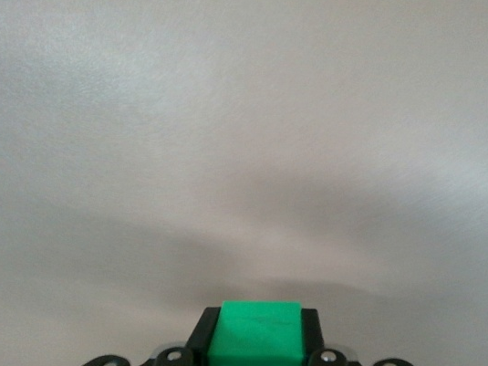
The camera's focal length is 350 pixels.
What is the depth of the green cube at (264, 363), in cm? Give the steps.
True size ≈ 3.2 cm
Opposite edges: (208, 363), (303, 363)
Size in pixels = 303 - 208 = 95 px
Depth = focal length * true size / size in pixels = 350 * 3.2 / 95 = 11.8 cm
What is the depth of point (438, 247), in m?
0.20
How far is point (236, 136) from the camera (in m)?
0.19
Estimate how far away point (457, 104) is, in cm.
18.3
